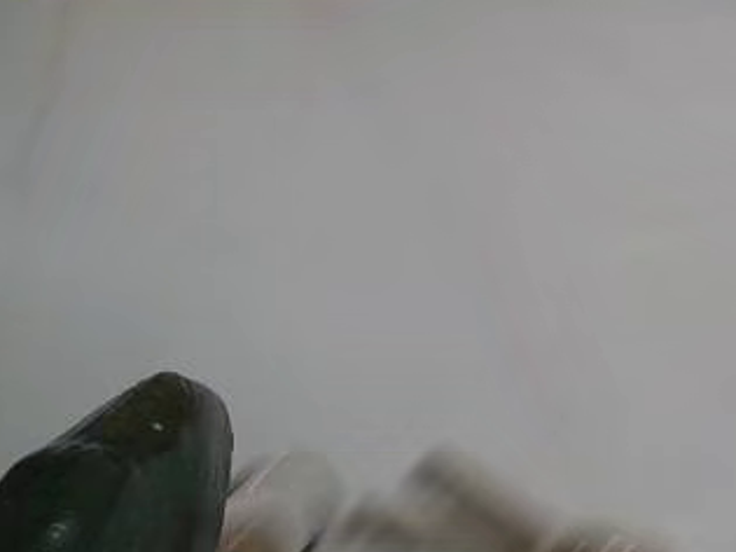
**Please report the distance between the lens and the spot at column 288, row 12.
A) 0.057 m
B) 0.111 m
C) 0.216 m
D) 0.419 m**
D

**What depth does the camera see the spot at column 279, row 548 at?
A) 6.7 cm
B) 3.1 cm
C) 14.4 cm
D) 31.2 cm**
C

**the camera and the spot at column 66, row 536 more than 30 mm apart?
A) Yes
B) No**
A

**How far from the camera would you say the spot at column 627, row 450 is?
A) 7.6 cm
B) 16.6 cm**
B

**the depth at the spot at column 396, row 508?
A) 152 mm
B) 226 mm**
A

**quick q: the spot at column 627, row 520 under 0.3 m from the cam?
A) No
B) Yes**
B

